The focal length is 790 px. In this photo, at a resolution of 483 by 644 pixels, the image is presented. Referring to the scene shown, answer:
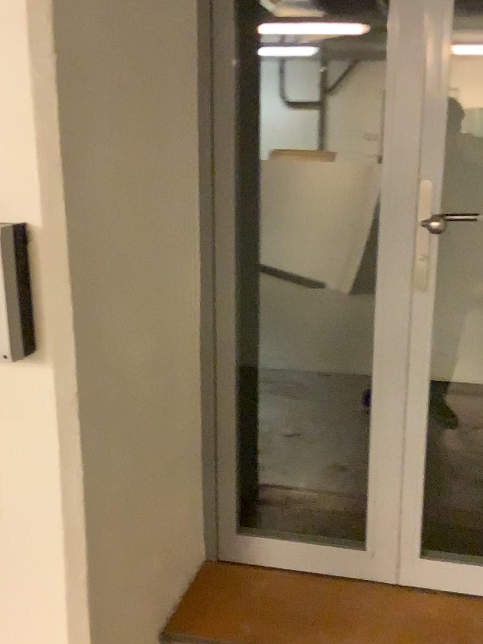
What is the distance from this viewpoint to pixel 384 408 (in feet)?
7.19

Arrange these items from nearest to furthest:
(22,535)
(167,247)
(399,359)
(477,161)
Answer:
(22,535), (167,247), (399,359), (477,161)

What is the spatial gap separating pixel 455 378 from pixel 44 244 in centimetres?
334

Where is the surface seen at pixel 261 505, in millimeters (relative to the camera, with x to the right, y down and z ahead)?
(70, 658, 2821)

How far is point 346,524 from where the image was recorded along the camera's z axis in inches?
104

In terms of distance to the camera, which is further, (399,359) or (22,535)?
(399,359)

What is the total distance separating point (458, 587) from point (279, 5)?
3041mm

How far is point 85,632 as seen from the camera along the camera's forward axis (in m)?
1.61

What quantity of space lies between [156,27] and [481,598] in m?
1.74

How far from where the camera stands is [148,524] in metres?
1.94

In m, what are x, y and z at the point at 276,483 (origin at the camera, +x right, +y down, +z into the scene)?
(0.13, 0.62, 3.01)

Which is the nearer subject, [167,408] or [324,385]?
[167,408]

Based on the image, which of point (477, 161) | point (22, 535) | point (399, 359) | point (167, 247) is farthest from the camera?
point (477, 161)

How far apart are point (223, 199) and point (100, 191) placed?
27.9 inches

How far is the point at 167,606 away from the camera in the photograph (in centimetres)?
213

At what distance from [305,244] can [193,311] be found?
2168 millimetres

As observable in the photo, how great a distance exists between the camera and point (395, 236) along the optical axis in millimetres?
2033

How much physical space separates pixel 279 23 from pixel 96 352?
9.90 feet

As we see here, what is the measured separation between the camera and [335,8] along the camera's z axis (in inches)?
159

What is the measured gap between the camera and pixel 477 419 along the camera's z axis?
3849 mm

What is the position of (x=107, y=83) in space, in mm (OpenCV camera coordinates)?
(-265, -472, 1580)

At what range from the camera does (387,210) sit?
6.68ft
